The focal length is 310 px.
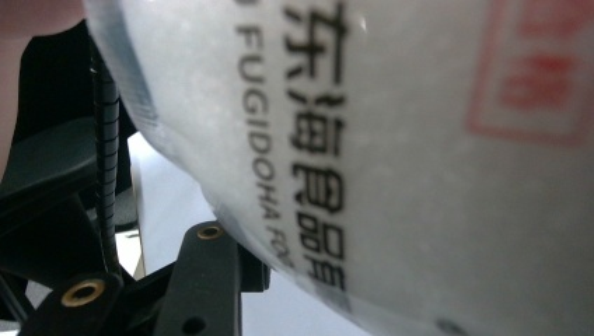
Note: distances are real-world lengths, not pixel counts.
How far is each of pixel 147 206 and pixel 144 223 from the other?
20mm

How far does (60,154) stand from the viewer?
0.244 meters

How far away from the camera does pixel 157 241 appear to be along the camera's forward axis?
0.269 m

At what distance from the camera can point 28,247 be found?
248mm

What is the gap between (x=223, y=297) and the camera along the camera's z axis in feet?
0.220

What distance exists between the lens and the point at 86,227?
27.3 centimetres

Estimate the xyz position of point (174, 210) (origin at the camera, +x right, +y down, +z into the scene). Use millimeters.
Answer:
(-114, 40, 285)

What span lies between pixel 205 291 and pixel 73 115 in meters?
0.317

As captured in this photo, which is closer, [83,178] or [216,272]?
[216,272]

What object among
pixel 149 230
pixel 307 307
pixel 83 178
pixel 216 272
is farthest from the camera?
pixel 149 230

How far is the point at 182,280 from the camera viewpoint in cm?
7.1

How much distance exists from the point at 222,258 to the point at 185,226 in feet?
0.671

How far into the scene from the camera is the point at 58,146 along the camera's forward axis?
25.4cm

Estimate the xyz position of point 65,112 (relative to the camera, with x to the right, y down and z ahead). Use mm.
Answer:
(-227, -54, 296)

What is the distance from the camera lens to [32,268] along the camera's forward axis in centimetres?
25.6

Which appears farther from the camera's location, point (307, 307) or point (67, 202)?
point (67, 202)

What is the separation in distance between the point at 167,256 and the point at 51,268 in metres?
0.110

